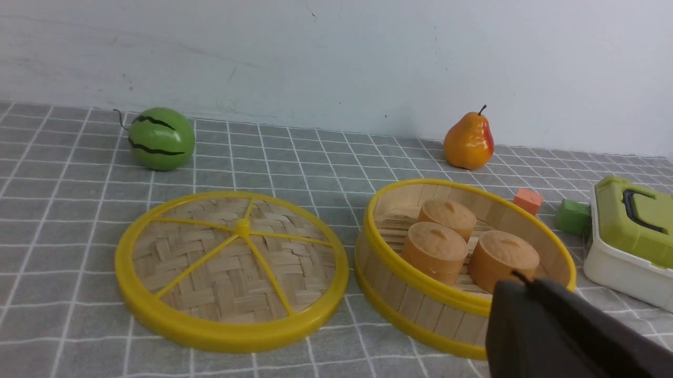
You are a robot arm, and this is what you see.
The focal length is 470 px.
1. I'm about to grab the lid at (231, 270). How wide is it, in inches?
Maybe 8.4 inches.
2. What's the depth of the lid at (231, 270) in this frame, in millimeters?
About 424 millimeters from the camera.
